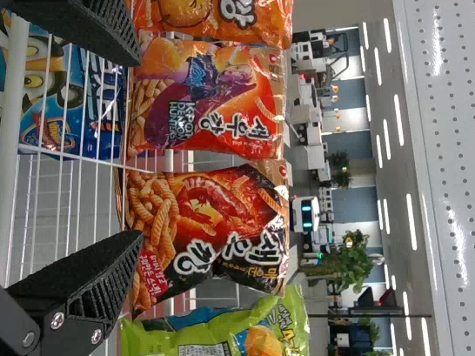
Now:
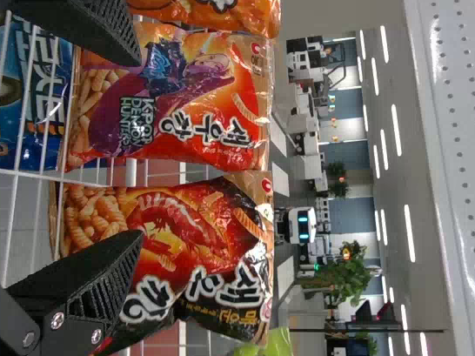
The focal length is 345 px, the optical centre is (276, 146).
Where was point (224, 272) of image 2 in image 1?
[252, 237]
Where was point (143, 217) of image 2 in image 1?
[189, 195]
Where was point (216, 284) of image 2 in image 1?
[245, 246]
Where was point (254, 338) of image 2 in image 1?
[274, 290]
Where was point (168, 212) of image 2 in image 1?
[207, 191]
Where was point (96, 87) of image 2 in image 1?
[149, 93]
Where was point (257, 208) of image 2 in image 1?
[275, 188]
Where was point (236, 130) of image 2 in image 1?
[258, 126]
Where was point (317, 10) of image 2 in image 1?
[321, 4]
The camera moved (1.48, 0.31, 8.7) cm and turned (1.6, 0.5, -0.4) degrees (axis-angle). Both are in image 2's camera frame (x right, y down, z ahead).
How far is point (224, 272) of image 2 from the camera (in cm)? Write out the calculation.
Match in image 1: (252, 237)
Lens distortion: small
Corrected for the turn = (252, 237) rotated by (-1.6, -0.5, 0.4) degrees = (248, 247)
Disparity in y = 247 - 272 = -25 px
Pixels from centre = 247 - 146 = 101 px
Depth = (focal length * move down - pixels from centre * move ahead) / disparity = (345 * 0.31 - 101 * 8.7) / (-25) = (106.95 - 878.7) / (-25) = -771.75 / (-25) = 30.9 cm
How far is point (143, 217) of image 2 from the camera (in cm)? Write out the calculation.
Match in image 1: (189, 195)
Lens distortion: small
Corrected for the turn = (189, 195) rotated by (-1.6, -0.5, 0.4) degrees = (185, 204)
Disparity in x = 185 - 143 = 42 px
Pixels from centre = 185 - 276 = -91 px
Depth = (focal length * move right - pixels from centre * move ahead) / disparity = (345 * 1.48 - (-91) * 8.7) / 42 = (510.6 - (-791.7)) / 42 = 1302.3 / 42 = 31.0 cm
